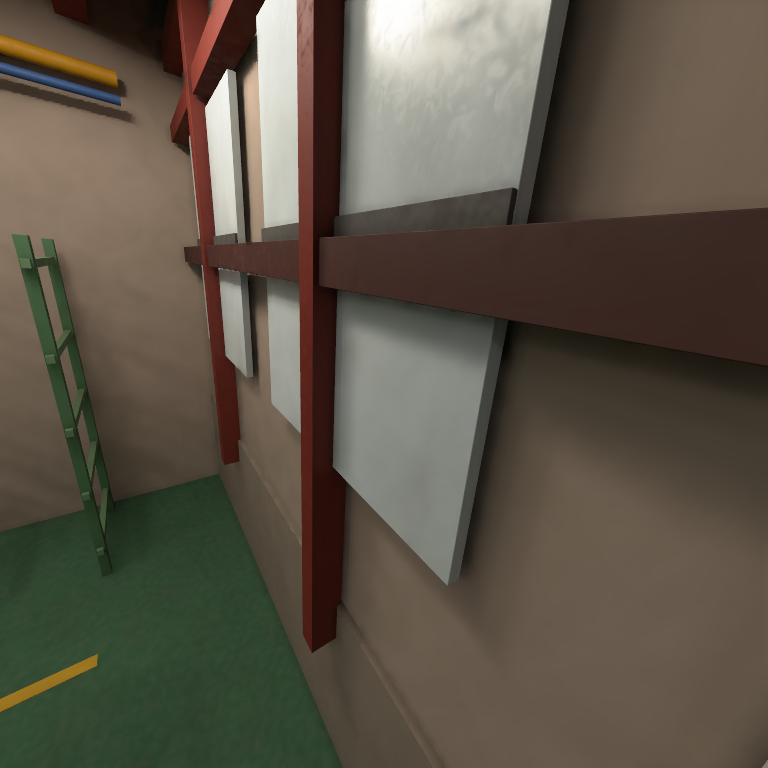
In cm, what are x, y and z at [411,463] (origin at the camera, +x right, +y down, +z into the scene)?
(6.8, 19.7, 82.4)

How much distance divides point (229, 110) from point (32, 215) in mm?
2056

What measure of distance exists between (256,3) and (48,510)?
4.115 metres

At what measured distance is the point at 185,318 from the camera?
3.249m

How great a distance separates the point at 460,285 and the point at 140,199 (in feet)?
11.229

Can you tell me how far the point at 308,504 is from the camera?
1231mm

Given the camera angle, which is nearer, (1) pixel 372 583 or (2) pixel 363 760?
(1) pixel 372 583

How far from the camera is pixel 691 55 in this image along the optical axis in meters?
0.393

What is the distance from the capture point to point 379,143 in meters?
0.759

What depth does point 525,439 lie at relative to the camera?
0.639 meters

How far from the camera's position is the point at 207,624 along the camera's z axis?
230.6 centimetres

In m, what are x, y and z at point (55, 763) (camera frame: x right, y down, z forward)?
(-1.617, 1.868, 1.635)

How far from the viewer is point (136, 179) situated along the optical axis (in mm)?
2746

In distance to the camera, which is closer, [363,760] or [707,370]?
[707,370]

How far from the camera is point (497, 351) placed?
23.97 inches

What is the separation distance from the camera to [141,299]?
9.853 ft

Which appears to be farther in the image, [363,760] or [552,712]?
[363,760]

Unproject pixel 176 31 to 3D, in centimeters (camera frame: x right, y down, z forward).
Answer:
(-135.2, -229.7, 216.5)

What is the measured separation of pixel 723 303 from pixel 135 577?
3589 mm

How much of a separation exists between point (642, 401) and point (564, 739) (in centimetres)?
70.3

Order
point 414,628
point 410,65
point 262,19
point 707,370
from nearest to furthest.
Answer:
point 707,370 < point 410,65 < point 414,628 < point 262,19

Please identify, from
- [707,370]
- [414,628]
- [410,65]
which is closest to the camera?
[707,370]

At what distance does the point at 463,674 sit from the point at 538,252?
1041 mm
